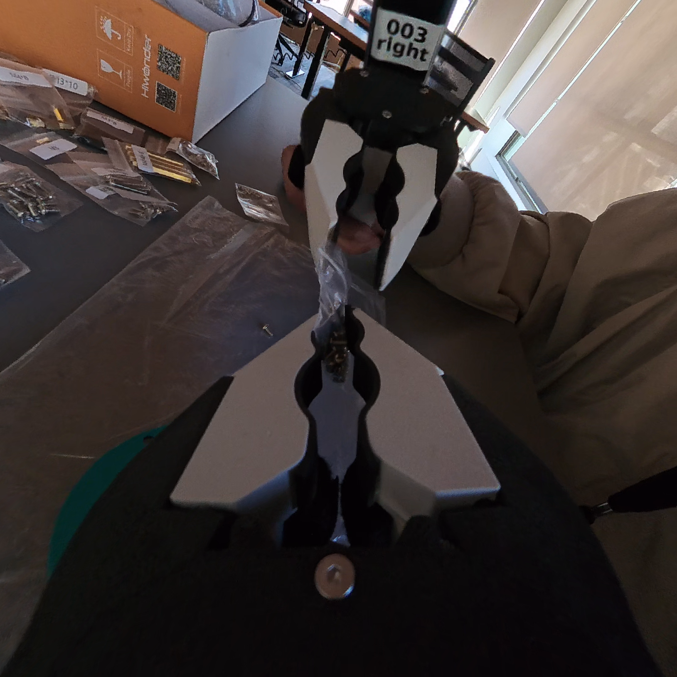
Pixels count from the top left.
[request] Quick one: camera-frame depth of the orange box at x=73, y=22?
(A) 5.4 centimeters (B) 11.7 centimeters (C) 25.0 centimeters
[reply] C
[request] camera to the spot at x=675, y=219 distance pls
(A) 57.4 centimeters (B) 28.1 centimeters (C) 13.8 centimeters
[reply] B
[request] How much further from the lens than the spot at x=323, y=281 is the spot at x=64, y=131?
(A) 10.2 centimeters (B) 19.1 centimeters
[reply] A
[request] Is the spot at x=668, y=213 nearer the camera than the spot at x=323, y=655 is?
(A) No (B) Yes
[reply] A
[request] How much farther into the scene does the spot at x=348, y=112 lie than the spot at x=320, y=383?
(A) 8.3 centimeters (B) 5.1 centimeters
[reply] A
